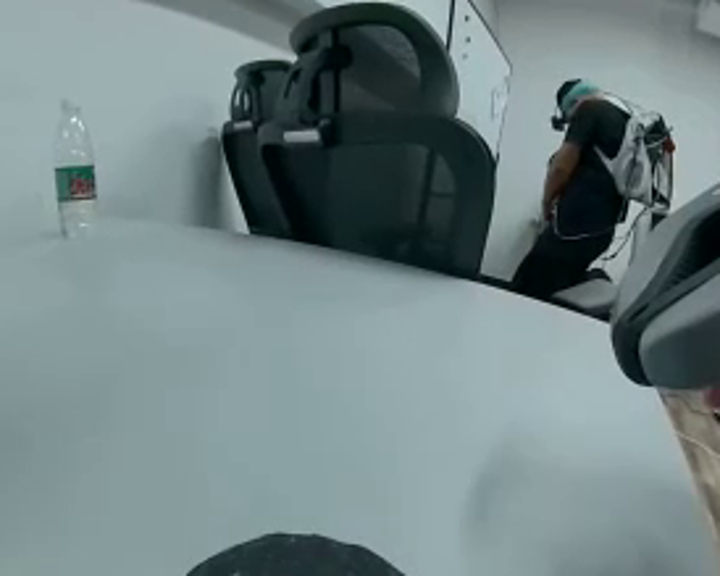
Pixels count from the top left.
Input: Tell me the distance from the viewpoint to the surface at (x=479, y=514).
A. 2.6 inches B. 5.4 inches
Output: B
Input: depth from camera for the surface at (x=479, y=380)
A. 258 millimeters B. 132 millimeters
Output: A
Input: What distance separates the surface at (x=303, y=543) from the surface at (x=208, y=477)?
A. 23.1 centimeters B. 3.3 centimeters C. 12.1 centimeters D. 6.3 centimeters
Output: D
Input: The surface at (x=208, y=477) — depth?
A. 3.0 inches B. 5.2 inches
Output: B
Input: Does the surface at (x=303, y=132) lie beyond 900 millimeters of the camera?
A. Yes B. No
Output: B
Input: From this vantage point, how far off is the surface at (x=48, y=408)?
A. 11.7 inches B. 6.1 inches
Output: B
